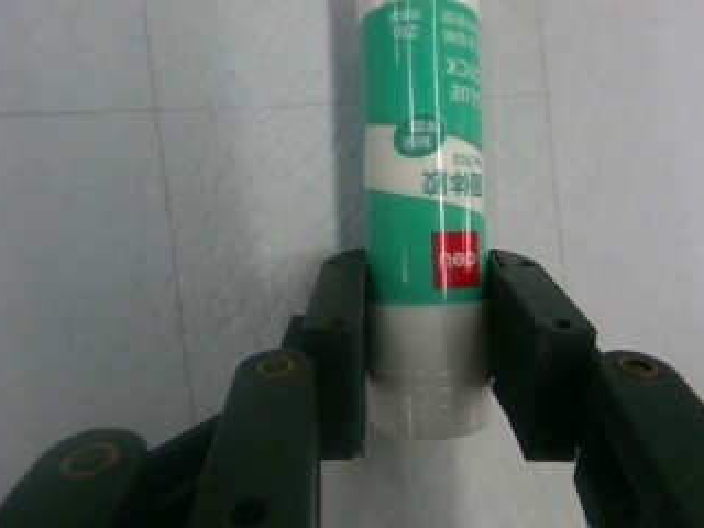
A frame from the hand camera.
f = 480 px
(1) What is the distance between the camera and the spot at pixel (557,216)? I need it in m. Answer in JSON.
Solution: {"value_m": 0.118}
(2) What depth does the camera see the green-and-white plastic glue stick at (427,210) at? I need it in m. Answer in JSON.
Solution: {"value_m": 0.079}
(3) Judge whether the spot at pixel (559,27) lies more than 0.06 meters away from the camera. Answer in JSON.
Solution: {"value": true}
(4) Guess how far the spot at pixel (542,155) is from the lens. I need it in m. Answer in JSON.
Solution: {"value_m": 0.117}
(5) What is the distance between the camera and the spot at pixel (603,258)? I need it in m. Answer in JSON.
Solution: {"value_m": 0.121}
